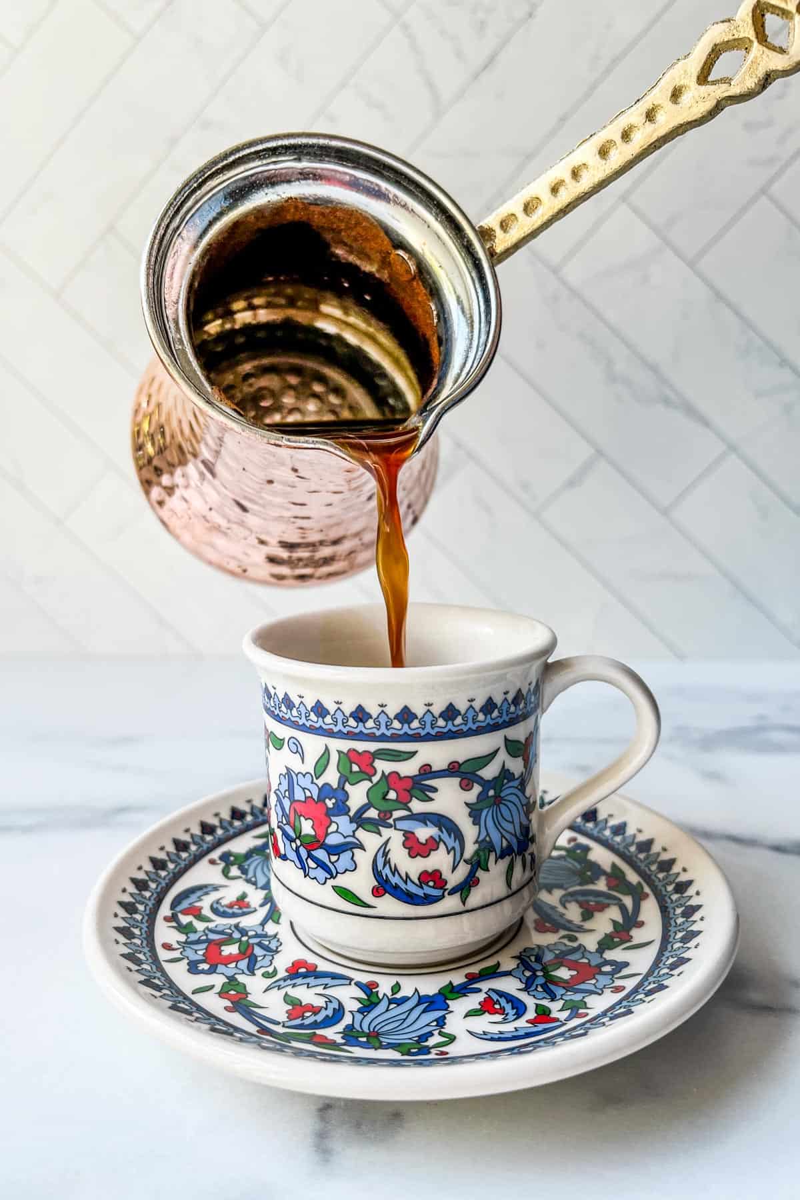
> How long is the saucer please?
About 0.124 m.
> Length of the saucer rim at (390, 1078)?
About 0.104 m.
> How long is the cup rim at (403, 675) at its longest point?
About 0.060 m.
